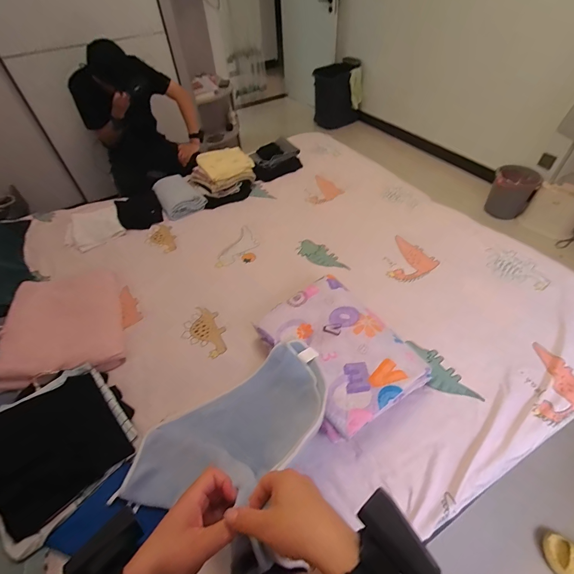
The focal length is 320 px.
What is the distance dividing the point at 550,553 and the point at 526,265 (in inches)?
37.74

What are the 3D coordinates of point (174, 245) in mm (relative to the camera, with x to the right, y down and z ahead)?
(-509, -191, 1433)

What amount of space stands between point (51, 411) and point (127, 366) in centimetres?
22.1

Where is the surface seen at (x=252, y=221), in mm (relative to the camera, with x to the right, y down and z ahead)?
(-158, -302, 1461)

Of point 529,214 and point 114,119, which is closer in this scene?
point 114,119

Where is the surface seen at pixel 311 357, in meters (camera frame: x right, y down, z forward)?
(0.070, 0.201, 0.895)

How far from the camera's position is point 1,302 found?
125.6 centimetres

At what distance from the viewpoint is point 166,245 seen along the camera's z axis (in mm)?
1431

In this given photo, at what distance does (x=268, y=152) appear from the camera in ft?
5.595

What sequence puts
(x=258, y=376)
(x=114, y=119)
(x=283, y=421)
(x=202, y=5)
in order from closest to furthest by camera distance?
1. (x=283, y=421)
2. (x=258, y=376)
3. (x=114, y=119)
4. (x=202, y=5)

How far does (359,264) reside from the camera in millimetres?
1288

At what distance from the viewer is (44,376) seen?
3.099 feet

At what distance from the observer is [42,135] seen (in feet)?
5.296

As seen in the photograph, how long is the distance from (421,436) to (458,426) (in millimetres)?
105

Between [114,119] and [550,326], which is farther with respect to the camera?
[114,119]

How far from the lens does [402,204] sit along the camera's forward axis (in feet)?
5.016

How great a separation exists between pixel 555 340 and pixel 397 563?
1.061 meters

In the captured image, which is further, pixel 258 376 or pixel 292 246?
pixel 292 246

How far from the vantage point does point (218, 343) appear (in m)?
1.083

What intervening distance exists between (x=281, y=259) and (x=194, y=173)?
693 mm

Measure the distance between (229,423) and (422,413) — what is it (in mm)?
541

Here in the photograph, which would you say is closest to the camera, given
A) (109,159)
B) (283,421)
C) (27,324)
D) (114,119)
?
(283,421)

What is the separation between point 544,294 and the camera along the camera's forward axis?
3.598 ft
